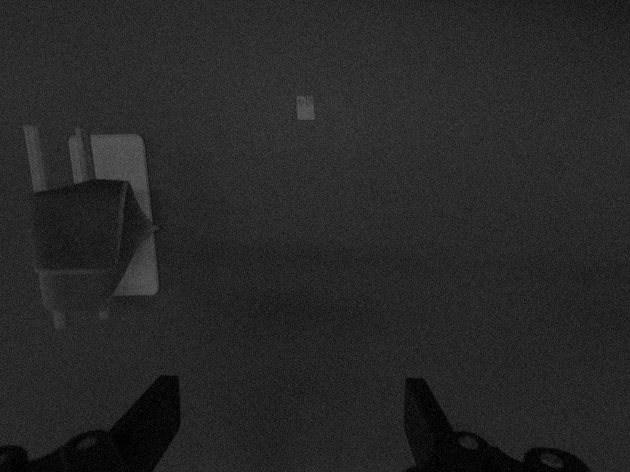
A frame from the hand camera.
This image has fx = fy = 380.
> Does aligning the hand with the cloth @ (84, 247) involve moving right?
no
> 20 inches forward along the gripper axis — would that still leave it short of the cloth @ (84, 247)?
no
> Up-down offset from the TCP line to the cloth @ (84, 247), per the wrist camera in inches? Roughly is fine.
1 inch up
